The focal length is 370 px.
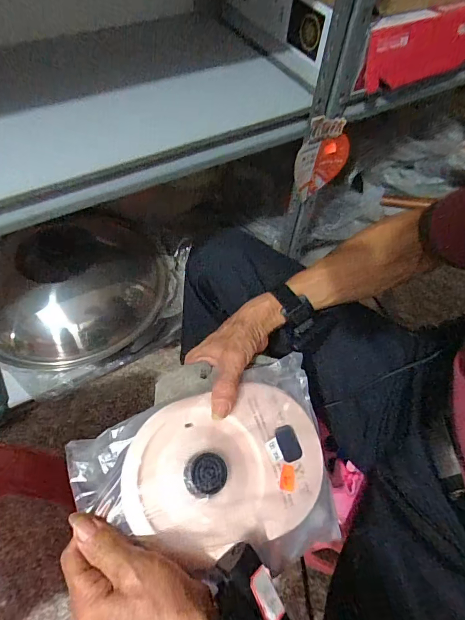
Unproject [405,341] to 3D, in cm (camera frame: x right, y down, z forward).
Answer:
(24.9, 4.5, 53.5)

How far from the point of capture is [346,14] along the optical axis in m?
0.532

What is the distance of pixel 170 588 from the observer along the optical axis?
0.268 metres

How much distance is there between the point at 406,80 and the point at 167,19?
1.581 feet

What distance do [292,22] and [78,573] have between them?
2.858 feet

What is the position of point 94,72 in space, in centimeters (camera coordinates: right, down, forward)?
(-31.6, -54.2, 84.9)

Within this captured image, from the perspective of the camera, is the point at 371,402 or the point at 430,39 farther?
the point at 430,39

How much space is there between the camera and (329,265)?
1.463 ft

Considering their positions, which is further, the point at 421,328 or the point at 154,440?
the point at 421,328

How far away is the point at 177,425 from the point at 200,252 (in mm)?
260

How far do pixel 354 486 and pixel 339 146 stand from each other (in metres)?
0.601

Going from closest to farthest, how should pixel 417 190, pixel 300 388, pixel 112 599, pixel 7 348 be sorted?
pixel 112 599 → pixel 300 388 → pixel 7 348 → pixel 417 190

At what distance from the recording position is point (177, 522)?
319mm

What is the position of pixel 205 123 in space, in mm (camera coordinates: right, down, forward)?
(-56, -395, 785)

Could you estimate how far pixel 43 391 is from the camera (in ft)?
2.695

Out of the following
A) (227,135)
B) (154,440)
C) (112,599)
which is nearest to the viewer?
(112,599)

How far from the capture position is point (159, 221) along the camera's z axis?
100.5cm

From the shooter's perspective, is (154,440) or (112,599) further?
(154,440)

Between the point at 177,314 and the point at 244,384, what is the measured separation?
1.534 feet

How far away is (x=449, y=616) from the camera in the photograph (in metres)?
0.359

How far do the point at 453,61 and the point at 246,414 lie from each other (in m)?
0.778

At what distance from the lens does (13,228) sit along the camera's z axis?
0.498 m

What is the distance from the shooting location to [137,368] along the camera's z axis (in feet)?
3.017
